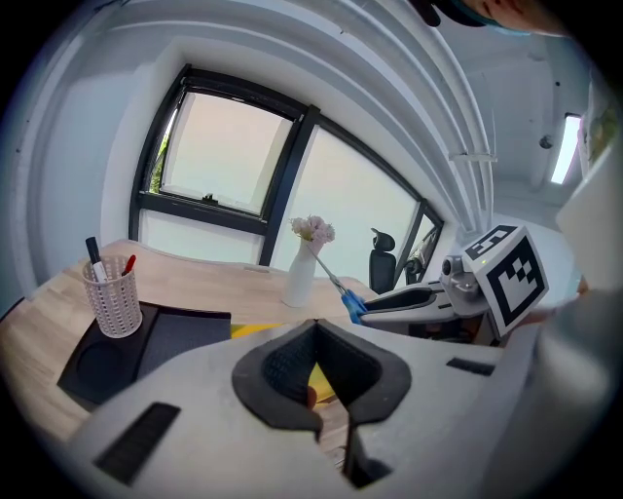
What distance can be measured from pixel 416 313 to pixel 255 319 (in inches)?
15.27

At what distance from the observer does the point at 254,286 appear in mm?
533

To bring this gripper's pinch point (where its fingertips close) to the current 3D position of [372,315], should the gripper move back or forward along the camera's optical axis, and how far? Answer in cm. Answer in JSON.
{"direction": "forward", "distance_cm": 3.2}

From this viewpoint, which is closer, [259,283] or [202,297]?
[202,297]

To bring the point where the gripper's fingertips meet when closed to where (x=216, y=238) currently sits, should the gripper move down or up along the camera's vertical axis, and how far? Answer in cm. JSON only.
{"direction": "up", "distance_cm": 12.5}

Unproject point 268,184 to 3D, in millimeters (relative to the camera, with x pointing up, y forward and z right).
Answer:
(473, 1004, -329)

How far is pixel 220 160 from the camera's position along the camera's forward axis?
0.83 metres

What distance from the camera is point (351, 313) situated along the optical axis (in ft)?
0.53

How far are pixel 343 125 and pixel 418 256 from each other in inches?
97.36

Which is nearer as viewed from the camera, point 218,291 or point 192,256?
point 218,291

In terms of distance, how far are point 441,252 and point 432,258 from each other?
0.18 meters

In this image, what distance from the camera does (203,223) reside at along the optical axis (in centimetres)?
80.6

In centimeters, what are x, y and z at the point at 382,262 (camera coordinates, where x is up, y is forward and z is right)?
(-10.4, 105.4, 52.4)

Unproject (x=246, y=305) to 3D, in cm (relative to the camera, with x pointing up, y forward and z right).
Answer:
(-17.4, 41.4, -20.4)

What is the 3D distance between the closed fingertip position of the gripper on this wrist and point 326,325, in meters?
0.01

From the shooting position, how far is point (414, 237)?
1.73 meters

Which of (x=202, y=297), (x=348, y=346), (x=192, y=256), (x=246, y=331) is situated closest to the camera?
(x=348, y=346)

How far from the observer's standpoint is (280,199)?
89.8cm

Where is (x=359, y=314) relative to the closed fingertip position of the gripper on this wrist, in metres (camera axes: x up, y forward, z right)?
(-0.021, 0.046, 0.045)

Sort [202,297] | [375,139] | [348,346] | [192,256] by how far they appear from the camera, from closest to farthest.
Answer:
[348,346], [202,297], [192,256], [375,139]

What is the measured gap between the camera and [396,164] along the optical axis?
45.57 inches

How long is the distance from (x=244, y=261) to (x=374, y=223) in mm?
1253

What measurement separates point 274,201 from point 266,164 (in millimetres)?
322

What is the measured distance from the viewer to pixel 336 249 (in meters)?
1.33

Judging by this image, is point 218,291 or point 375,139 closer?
point 218,291

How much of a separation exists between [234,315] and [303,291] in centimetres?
22.7

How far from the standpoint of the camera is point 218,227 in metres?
0.85
